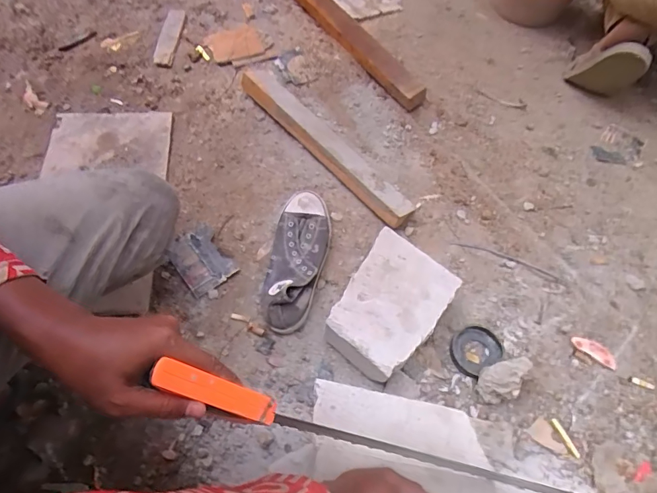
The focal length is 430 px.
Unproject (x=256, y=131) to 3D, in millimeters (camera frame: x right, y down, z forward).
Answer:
(-162, -257, 950)

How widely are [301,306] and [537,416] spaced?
40.6cm

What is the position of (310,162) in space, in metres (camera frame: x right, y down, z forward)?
(-0.039, -0.180, 0.909)

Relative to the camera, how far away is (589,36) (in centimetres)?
121.7

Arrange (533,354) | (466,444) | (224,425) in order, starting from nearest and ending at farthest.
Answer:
(466,444) < (224,425) < (533,354)

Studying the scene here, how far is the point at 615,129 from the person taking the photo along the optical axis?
1.001 m

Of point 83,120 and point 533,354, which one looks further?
point 83,120

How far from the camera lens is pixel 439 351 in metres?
0.705

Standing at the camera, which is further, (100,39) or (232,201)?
(100,39)

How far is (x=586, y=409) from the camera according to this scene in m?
0.665

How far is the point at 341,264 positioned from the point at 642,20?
2.818 ft

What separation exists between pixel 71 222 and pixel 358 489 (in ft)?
1.487

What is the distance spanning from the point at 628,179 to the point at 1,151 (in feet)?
4.419

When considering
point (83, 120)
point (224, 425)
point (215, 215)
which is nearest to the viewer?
point (224, 425)

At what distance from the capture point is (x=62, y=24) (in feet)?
3.798

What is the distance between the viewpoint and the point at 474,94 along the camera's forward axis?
3.379 feet

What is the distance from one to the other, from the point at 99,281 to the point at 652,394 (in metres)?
0.841

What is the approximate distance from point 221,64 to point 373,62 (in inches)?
14.92

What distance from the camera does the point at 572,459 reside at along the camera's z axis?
62.1cm

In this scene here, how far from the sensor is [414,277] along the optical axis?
685 mm

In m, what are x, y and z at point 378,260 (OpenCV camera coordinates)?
(0.082, 0.023, 0.701)

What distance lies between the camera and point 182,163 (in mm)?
910

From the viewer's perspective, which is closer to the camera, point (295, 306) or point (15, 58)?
point (295, 306)
